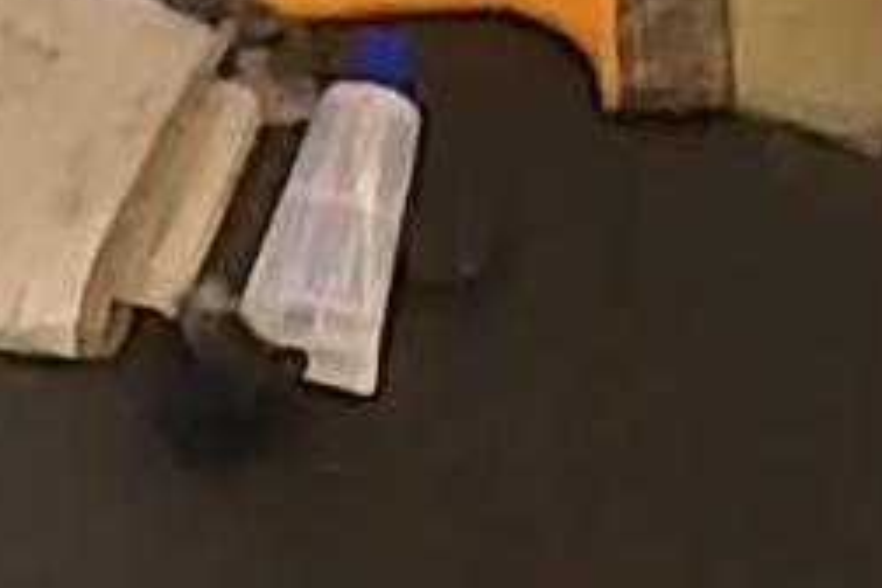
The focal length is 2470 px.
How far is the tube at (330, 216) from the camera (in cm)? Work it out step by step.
Edges: (371, 33), (308, 384)
Actual size ≈ 10.4 cm
Size in the image = sqrt((371 - 308)^2 + (384 - 33)^2) = 357 px
Depth = focal length * actual size / size in the image = 2470 * 10.4 / 357 = 72.0 cm
